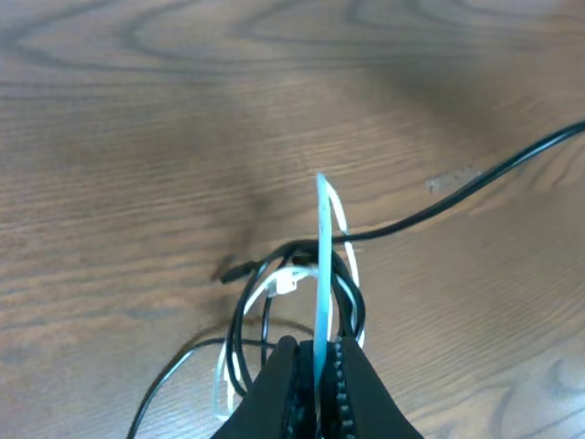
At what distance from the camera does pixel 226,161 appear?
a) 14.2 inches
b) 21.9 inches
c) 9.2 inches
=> a
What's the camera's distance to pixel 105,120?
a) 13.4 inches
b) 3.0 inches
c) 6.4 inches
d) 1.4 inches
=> a
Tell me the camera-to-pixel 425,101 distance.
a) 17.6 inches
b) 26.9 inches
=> a
